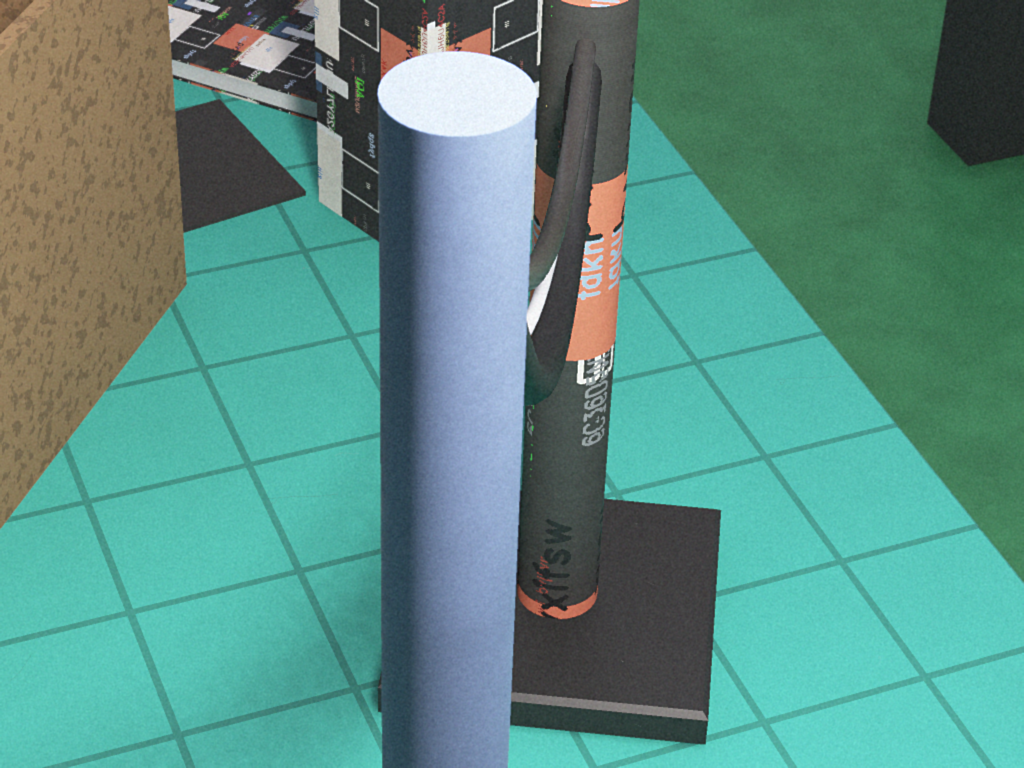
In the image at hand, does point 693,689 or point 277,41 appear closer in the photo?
point 693,689

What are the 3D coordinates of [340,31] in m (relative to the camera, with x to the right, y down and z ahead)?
(-0.066, -0.136, 0.940)

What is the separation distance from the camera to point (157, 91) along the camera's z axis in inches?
34.95

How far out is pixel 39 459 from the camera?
2.827 feet

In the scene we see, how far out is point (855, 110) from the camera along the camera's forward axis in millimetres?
2271

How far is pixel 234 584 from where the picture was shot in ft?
2.709

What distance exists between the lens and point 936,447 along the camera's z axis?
189.1 cm

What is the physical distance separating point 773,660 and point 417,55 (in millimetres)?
267

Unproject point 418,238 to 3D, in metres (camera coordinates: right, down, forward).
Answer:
(-0.012, -0.019, 0.324)

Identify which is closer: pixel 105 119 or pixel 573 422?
pixel 573 422

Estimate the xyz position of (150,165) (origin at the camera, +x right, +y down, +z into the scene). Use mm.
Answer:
(-133, -81, 897)

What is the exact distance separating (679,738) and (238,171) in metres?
0.359

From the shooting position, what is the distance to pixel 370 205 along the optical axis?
0.976m

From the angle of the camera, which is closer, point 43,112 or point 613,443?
point 43,112

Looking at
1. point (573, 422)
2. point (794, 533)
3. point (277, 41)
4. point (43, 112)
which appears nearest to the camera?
point (573, 422)

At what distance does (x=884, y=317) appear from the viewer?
6.629ft

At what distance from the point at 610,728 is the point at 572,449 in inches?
3.65

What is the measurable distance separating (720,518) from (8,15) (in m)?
0.322

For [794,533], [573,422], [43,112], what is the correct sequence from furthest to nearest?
[794,533] > [43,112] > [573,422]

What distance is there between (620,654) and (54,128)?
0.257 metres

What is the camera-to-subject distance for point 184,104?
106.0 cm

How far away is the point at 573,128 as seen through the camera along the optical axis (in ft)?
2.089

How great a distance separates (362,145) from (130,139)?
0.385 feet
